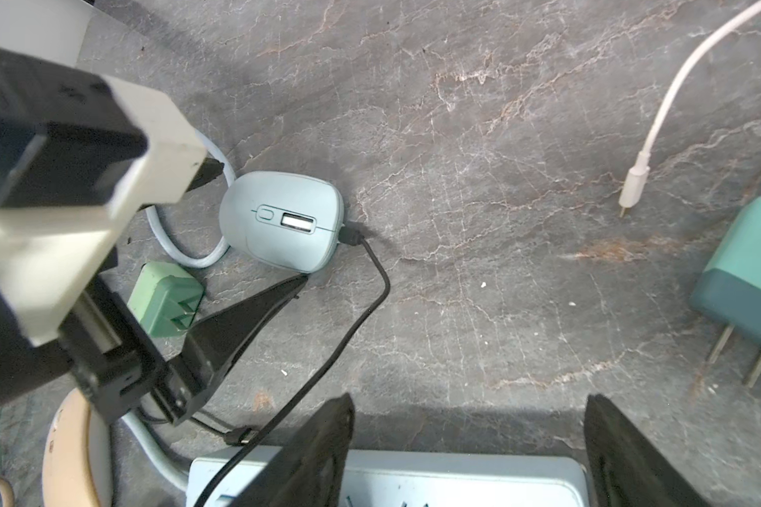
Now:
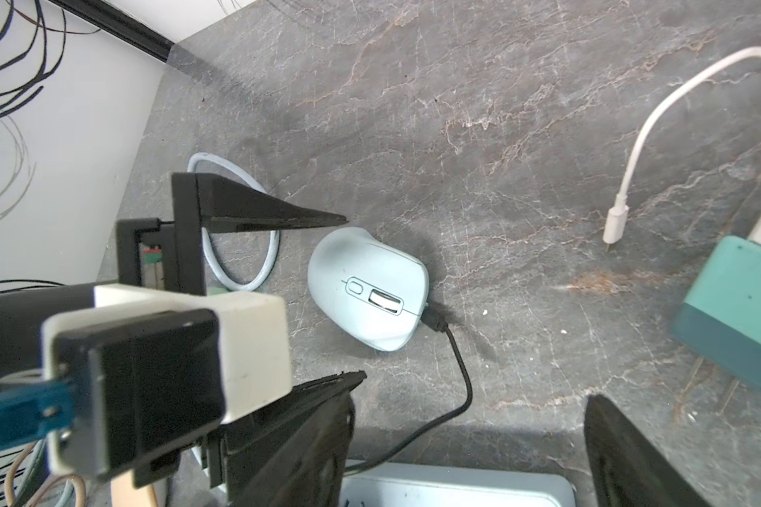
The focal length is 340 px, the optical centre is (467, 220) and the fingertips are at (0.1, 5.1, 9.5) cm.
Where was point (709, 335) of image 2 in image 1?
[744, 302]
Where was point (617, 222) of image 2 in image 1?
[638, 183]
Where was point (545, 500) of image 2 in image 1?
[561, 486]
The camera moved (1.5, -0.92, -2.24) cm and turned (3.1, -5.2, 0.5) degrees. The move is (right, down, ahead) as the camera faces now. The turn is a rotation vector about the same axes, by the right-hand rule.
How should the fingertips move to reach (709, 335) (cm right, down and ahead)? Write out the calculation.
In image 1: (744, 302)
Lens distortion: small
Without the rotation = (744, 302) rotated by (-3.1, 5.2, -0.5) degrees = (805, 327)
Shift in x = 805 - 709 = 96 px
Pixels from centre = 805 - 467 = 338 px
Depth = (focal length × move right - pixels from centre × move ahead) / shift = (340 × 1.5 - 338 × (-2.24)) / 96 = (510 - (-757.12)) / 96 = 1267.12 / 96 = 13.2 cm
Right of the camera ≈ 9.4 cm
Down from the camera ≈ 4.2 cm
Offset = (right, down, depth) - fingertips = (9.4, 4.2, 13.2) - (0.1, 5.1, 9.5) = (9.3, -0.9, 3.7) cm
Is that point where the fingertips would close? no
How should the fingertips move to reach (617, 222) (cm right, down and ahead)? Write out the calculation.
In image 1: (638, 183)
Lens distortion: small
Without the rotation = (638, 183) rotated by (-3.1, 5.2, -0.5) degrees = (677, 198)
Shift in x = 677 - 617 = 60 px
Pixels from centre = 677 - 467 = 210 px
Depth = (focal length × move right - pixels from centre × move ahead) / shift = (340 × 1.5 - 210 × (-2.24)) / 60 = (510 - (-470.4)) / 60 = 980.4 / 60 = 16.3 cm
Right of the camera = (x - centre x) × depth / focal length = (617 - 467) × 16.3 / 340 = 7.2 cm
Down from the camera = (y - centre y) × depth / focal length = (222 - 220) × 16.3 / 340 = 0.1 cm
Offset = (right, down, depth) - fingertips = (7.2, 0.1, 16.3) - (0.1, 5.1, 9.5) = (7.1, -5.0, 6.8) cm
Is that point where the fingertips would close? no
